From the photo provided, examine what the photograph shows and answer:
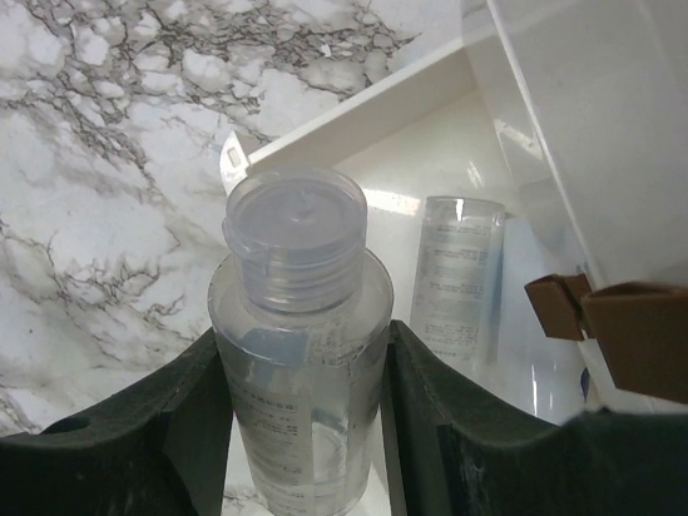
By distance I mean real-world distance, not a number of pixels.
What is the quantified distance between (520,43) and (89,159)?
0.320 metres

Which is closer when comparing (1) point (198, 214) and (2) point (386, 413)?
(2) point (386, 413)

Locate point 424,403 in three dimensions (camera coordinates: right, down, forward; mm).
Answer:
(14, 25, 84)

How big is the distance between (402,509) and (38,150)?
1.224 ft

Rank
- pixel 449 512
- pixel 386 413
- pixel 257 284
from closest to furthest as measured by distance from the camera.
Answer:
pixel 449 512, pixel 257 284, pixel 386 413

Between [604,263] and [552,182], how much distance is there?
0.030 metres

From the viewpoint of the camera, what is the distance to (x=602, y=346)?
11.0 centimetres

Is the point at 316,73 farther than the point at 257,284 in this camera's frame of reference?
Yes

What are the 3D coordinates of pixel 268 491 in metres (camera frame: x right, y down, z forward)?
(-0.022, 0.067, 0.139)

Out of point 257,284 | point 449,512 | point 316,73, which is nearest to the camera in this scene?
point 449,512

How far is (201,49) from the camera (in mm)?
329

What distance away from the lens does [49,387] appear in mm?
360

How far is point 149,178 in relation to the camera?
339 mm

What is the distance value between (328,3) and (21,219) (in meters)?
0.274

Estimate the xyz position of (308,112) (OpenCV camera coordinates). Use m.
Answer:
(-0.022, -0.092, 0.312)

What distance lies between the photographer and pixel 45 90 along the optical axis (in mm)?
359

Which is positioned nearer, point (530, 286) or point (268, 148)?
point (530, 286)

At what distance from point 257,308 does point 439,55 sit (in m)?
0.171

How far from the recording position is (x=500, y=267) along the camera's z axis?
24.4 cm

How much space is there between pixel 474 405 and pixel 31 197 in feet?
1.267

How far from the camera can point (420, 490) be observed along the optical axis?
9.0 centimetres

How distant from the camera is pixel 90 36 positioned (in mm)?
350

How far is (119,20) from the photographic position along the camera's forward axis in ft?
1.128
